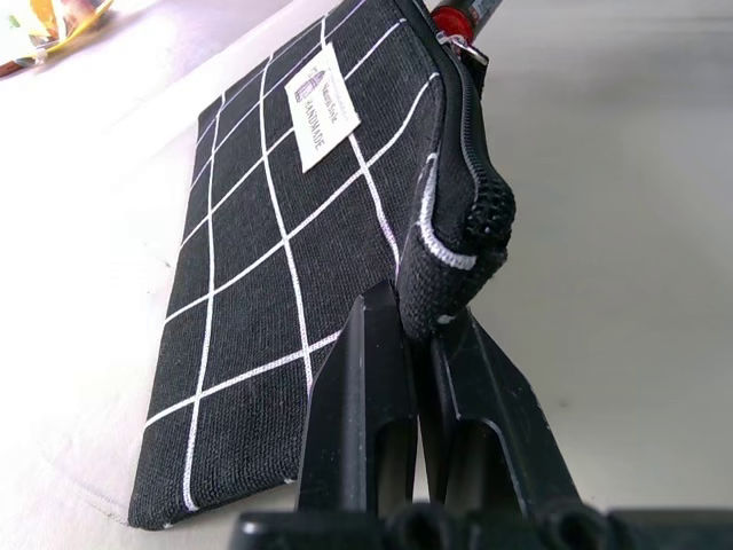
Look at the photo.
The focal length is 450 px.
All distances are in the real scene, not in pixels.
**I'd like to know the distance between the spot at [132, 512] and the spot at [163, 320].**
0.069 m.

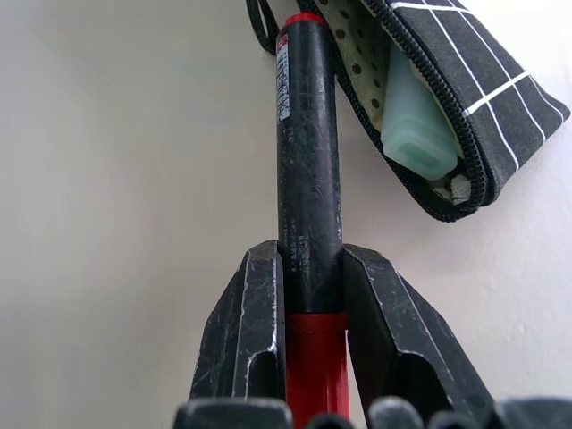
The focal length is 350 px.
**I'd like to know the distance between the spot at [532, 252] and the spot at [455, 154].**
0.091 m.

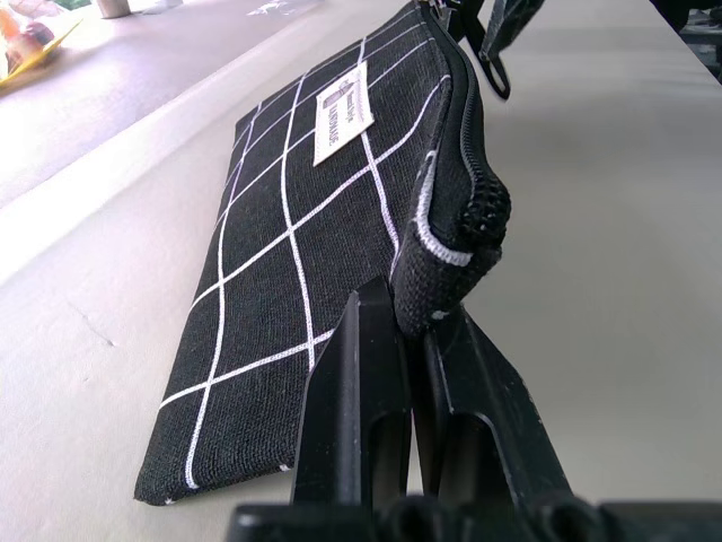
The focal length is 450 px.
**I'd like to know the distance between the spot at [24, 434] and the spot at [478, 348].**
0.146 m.

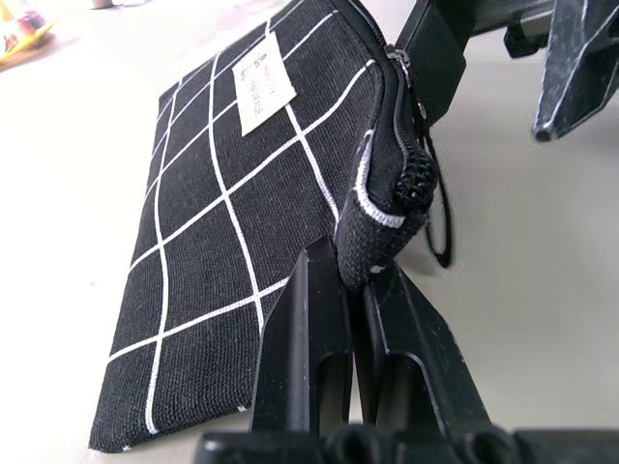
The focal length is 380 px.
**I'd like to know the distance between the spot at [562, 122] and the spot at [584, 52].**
0.015 m.

